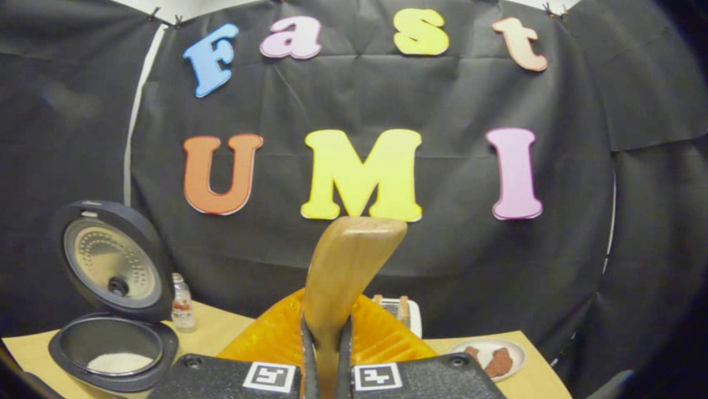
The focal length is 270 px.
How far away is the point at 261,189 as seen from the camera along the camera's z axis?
2.581 ft

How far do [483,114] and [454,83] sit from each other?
0.494ft

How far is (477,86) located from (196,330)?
1.189m

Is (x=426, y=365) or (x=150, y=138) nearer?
(x=426, y=365)

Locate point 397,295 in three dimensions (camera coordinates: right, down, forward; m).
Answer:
(0.132, 0.316, 0.727)

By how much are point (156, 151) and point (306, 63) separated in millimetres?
656

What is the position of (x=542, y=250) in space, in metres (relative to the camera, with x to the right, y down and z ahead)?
(0.596, 0.188, 0.671)

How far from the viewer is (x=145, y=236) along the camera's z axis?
28.5 centimetres

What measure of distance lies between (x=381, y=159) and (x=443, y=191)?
208 mm

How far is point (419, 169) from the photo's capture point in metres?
0.758

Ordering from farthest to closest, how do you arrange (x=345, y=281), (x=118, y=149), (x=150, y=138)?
(x=150, y=138), (x=118, y=149), (x=345, y=281)

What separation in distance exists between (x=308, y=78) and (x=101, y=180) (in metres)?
0.851

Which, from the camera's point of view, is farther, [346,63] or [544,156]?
[346,63]

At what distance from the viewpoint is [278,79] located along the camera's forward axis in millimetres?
803

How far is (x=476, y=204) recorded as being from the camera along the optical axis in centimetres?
71.3

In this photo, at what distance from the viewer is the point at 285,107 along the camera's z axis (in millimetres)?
802

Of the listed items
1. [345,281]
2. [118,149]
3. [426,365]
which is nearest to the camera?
[426,365]

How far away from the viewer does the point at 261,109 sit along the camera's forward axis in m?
0.793

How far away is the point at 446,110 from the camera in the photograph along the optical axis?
2.499 ft

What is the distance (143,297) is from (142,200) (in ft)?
2.049

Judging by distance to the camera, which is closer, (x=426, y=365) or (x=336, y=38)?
(x=426, y=365)

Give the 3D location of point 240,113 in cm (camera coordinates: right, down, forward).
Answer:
(-37.1, -32.5, 78.9)

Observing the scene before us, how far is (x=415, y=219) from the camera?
743mm
